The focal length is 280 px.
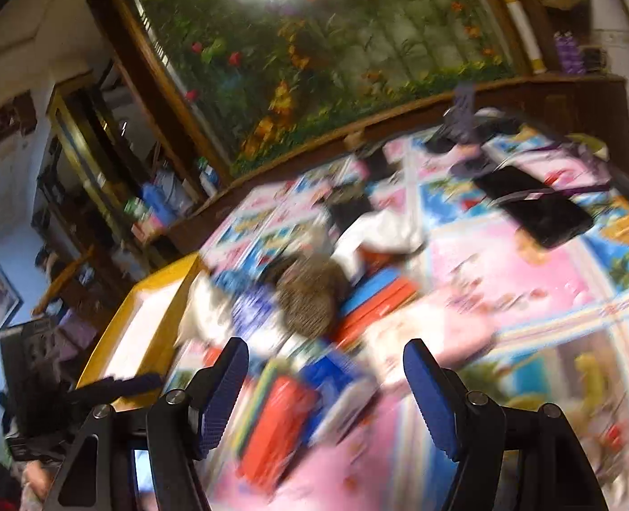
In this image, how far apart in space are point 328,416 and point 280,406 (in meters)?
0.030

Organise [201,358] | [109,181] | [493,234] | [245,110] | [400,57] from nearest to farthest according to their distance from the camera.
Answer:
[493,234] < [201,358] < [400,57] < [245,110] < [109,181]

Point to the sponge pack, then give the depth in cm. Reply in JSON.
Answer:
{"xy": [279, 426], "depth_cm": 14.2}

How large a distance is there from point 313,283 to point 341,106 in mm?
1350

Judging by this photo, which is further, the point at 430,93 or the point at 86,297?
the point at 430,93

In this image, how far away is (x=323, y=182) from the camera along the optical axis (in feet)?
2.007

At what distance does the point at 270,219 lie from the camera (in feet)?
1.897

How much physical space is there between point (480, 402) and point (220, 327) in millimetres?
213

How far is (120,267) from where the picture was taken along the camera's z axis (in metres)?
3.164

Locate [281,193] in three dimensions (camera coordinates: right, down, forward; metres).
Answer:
(-0.088, -0.167, 0.722)

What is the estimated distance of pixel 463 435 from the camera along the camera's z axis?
55mm

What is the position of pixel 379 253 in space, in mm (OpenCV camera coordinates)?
(58, -2, 243)

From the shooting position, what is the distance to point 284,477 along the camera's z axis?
5.51 inches

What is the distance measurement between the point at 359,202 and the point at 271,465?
0.868ft

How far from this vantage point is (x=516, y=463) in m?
0.082

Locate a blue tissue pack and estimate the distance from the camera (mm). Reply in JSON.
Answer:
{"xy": [333, 376], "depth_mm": 153}

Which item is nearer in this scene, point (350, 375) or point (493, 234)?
point (350, 375)

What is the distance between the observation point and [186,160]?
164.0 centimetres

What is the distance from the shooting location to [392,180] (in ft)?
1.438
